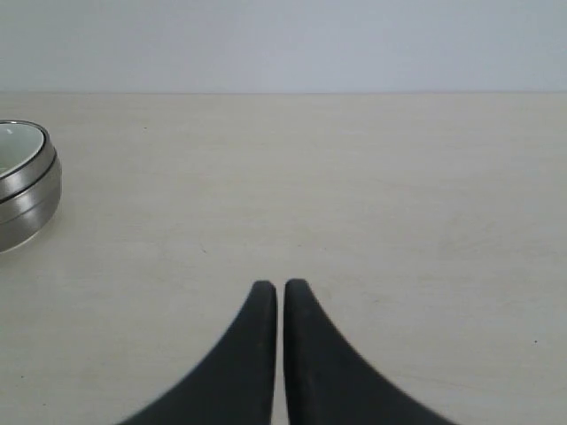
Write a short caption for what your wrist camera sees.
Metal container on a bare table
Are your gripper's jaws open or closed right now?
Almost fully closed
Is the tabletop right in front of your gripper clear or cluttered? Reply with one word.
Clear
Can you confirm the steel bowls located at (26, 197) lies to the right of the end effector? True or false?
False
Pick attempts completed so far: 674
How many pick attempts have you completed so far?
674 pick attempts
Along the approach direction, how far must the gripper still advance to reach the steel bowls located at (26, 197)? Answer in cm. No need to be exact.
24 cm
